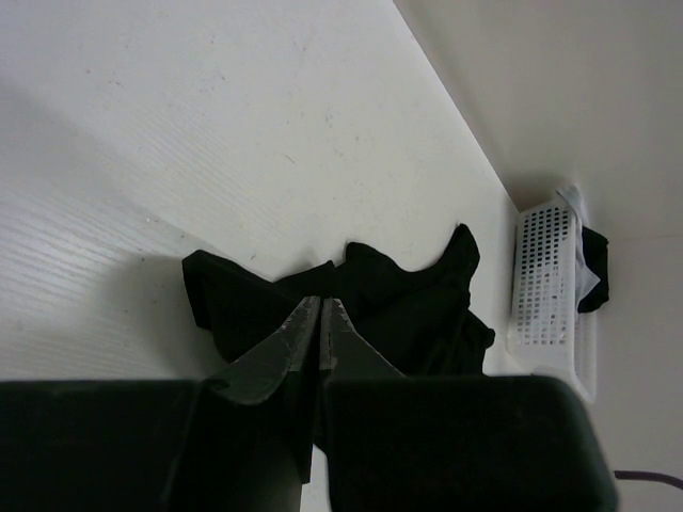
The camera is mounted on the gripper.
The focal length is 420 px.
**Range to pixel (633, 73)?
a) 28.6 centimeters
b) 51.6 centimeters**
b)

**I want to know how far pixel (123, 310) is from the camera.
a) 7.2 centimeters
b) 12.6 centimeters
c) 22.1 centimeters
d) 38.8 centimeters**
c)

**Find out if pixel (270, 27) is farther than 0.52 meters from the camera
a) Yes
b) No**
b)

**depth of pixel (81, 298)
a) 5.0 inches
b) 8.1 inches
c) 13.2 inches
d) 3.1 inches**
b)

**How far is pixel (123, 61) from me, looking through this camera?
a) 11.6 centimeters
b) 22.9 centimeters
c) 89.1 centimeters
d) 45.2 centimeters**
b)

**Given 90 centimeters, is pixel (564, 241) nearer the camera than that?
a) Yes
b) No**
a)

